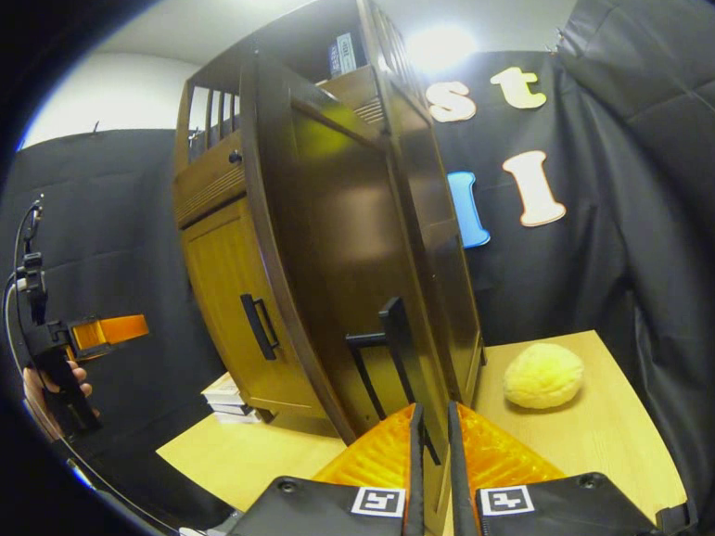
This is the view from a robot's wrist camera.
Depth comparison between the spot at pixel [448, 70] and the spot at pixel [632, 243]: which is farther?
The spot at pixel [448, 70]
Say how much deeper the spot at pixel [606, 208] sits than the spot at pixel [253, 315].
19.9cm
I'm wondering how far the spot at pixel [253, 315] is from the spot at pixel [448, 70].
128.5cm
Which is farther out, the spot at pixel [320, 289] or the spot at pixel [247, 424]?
The spot at pixel [247, 424]
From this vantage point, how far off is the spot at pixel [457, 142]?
98.5cm
